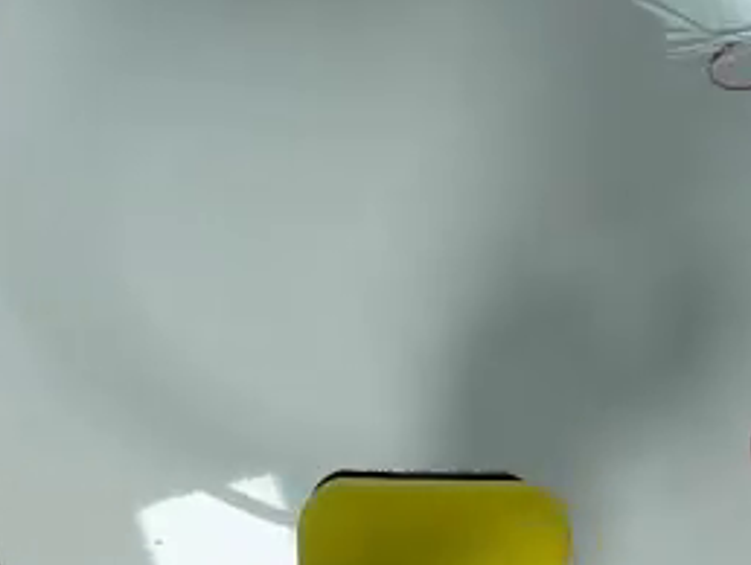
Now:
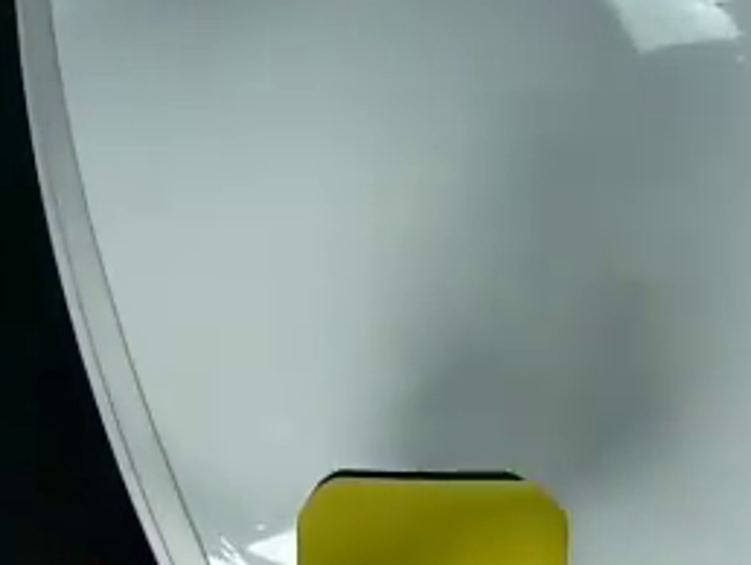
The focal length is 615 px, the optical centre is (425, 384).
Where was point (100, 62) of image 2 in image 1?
out of view
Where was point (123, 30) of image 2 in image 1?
out of view
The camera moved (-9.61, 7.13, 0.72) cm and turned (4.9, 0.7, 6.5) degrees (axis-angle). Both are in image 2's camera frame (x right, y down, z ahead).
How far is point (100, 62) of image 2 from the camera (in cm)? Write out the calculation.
Match in image 1: out of view, so can't triangulate
Depth by eye ≈ 20.0 cm
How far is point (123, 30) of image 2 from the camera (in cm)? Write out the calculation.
Match in image 1: out of view, so can't triangulate
Depth by eye ≈ 20.1 cm
